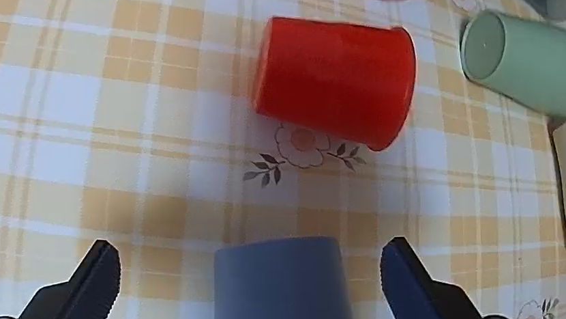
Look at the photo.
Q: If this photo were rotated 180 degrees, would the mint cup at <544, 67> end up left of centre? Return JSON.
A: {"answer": "yes"}
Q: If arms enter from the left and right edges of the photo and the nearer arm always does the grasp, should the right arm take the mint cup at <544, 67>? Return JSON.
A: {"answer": "yes"}
